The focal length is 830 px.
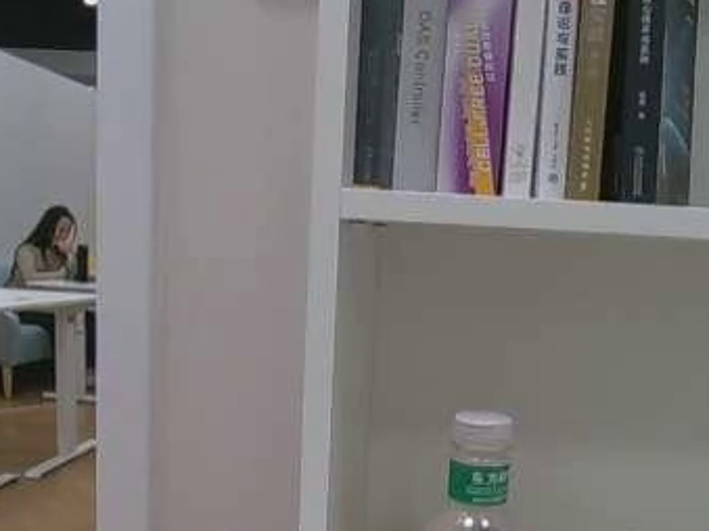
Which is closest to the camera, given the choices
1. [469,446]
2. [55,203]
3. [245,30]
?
[469,446]

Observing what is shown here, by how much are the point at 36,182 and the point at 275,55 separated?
5034mm

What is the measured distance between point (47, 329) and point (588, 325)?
458.0 cm

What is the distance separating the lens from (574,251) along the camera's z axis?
694 mm

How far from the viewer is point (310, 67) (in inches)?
28.49

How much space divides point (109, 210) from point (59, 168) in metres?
4.178

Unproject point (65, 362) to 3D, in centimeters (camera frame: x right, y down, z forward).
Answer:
(-126.6, 43.4, 366.2)

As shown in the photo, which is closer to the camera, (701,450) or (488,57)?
(488,57)

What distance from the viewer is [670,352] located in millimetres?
685

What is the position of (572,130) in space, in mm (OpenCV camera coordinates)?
(132, -81, 509)

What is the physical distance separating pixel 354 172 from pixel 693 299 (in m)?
0.330

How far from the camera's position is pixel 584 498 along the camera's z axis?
698 mm

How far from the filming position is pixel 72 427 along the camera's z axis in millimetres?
3617

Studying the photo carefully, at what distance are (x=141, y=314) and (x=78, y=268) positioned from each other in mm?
4335

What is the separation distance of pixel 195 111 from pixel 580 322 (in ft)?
1.236

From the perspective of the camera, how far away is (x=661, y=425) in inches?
27.05

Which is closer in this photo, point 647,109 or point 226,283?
point 647,109

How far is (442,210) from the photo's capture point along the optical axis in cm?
47.8

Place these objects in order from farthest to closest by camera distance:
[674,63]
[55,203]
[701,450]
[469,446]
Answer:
[55,203] > [701,450] > [674,63] > [469,446]

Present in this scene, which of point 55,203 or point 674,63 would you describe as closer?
point 674,63

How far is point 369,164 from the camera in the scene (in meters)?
0.540

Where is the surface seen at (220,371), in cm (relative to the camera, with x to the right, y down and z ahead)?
(-12.0, 9.6, 74.5)

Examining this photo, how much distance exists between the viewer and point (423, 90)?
21.71 inches
